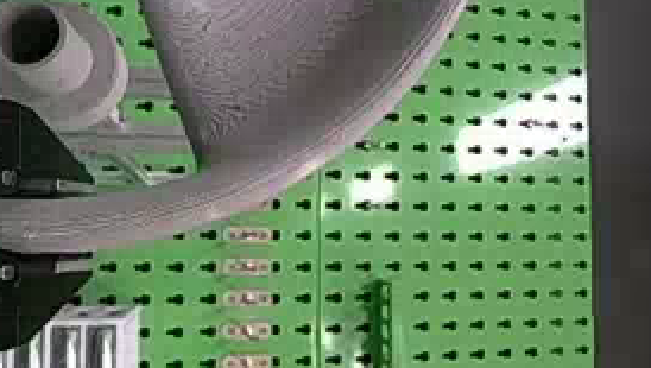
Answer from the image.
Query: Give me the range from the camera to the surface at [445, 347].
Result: It's roughly 84.8cm from the lens.
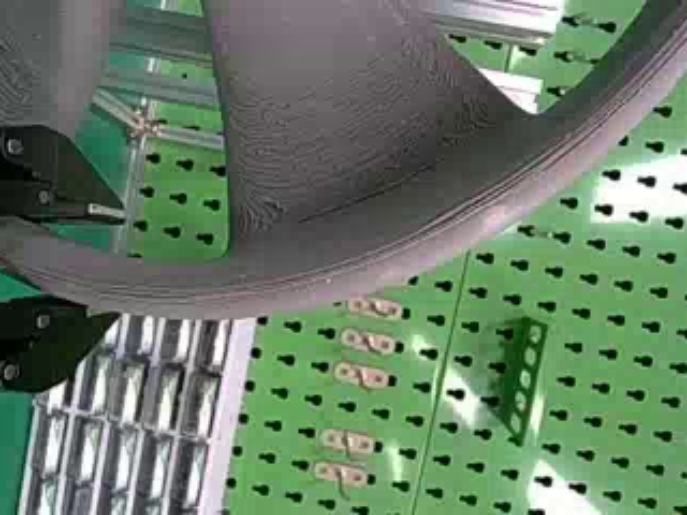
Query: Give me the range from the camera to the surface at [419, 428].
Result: It's roughly 67.5cm from the lens.
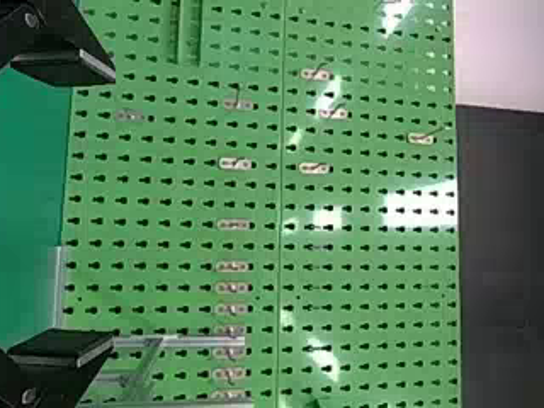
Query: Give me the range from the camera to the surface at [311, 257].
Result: It's roughly 91.7cm from the lens.
